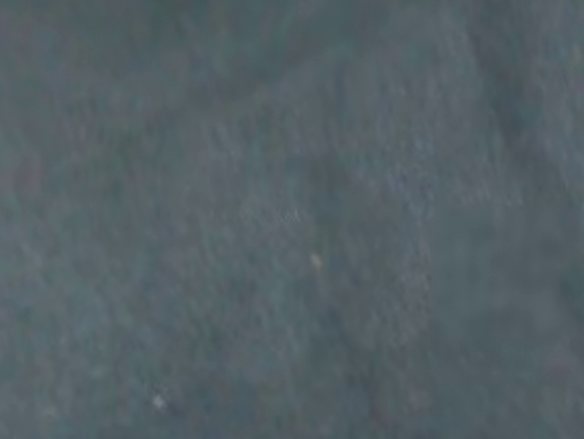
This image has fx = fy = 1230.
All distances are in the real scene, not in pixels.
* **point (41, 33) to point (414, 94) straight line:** 15.5 centimetres
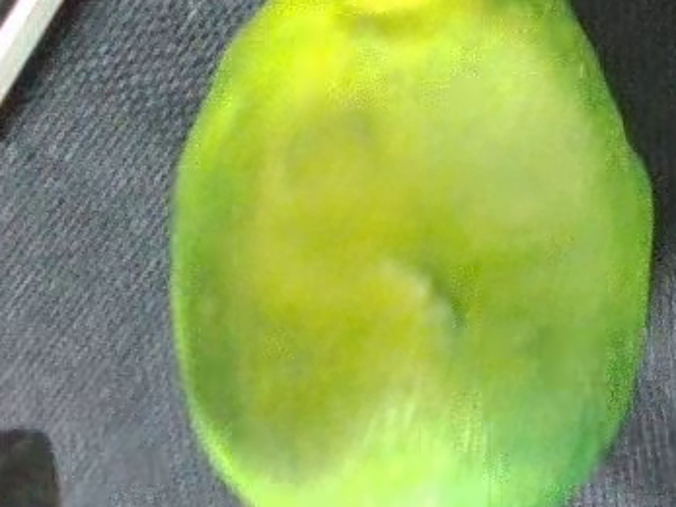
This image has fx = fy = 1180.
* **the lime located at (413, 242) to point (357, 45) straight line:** 2.3 centimetres
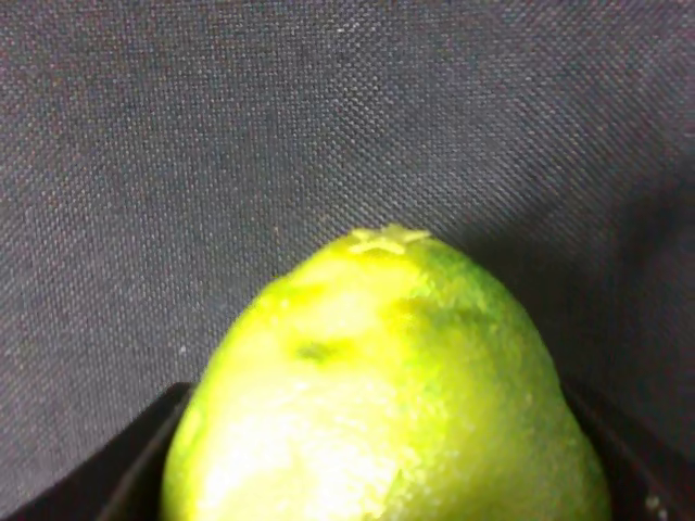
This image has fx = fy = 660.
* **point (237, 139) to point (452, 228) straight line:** 6.7 centimetres
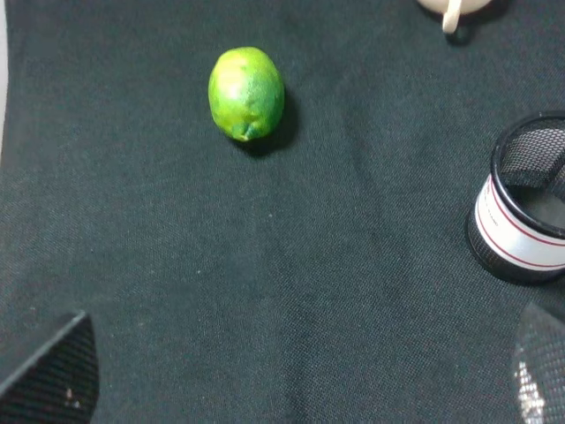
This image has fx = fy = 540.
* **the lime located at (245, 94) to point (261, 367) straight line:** 20.6 centimetres
